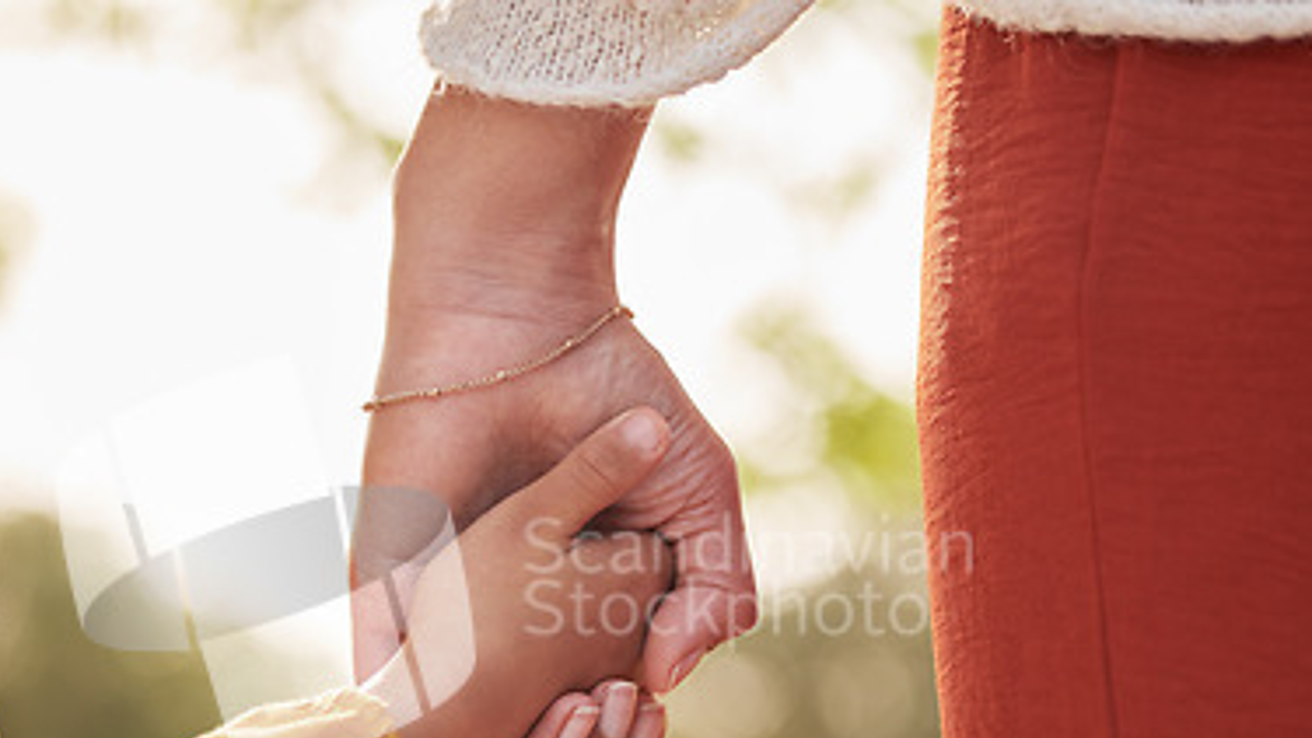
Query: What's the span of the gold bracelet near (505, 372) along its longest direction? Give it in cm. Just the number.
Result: 6.3
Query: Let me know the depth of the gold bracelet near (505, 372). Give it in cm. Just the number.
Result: 77.1
